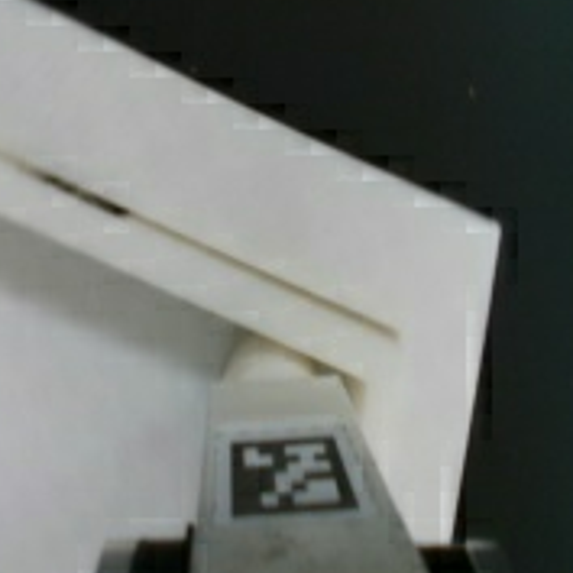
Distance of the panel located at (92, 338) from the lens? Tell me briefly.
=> Roughly 0.145 m.
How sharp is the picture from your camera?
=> It is rather blurry and low in resolution, with blocky artifacts along some edges.
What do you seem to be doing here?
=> Handling or assembling a white part
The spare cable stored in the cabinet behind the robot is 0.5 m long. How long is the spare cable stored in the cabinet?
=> The spare cable is 0.5 m long.
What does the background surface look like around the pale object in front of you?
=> It is a plain, very dark surface.
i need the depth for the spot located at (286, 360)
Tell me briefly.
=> 0.125 m.
